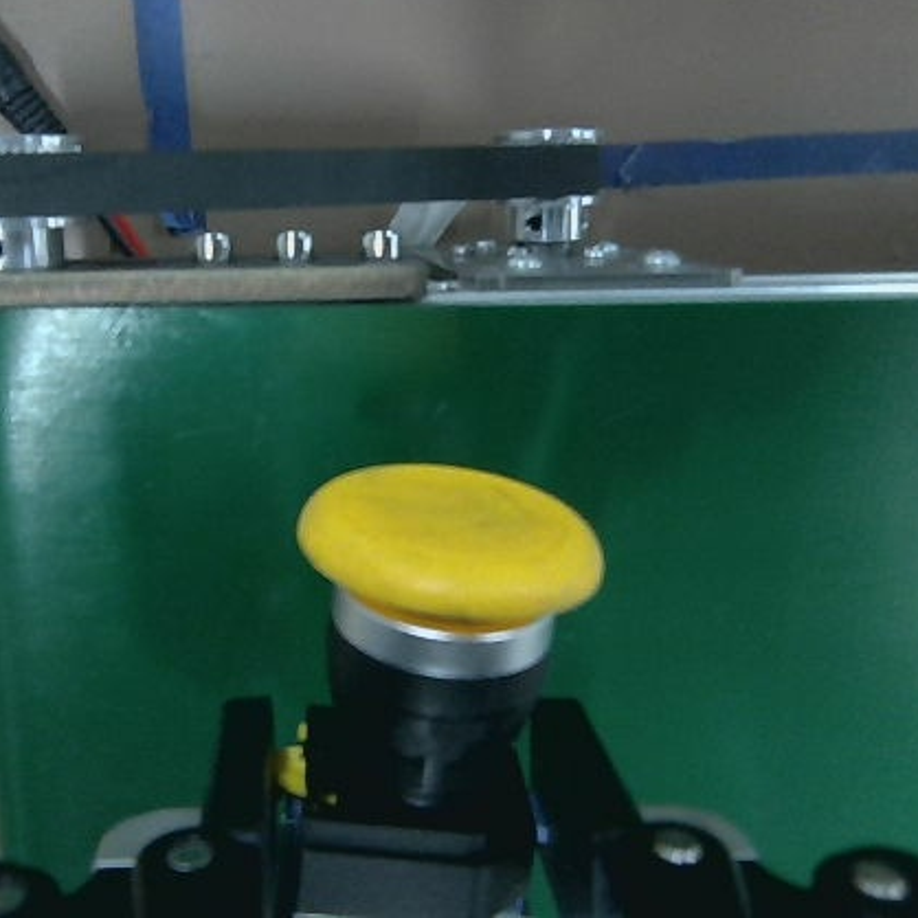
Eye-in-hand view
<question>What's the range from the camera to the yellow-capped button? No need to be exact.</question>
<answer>13 centimeters</answer>
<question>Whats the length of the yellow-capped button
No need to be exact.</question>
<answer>4 centimeters</answer>
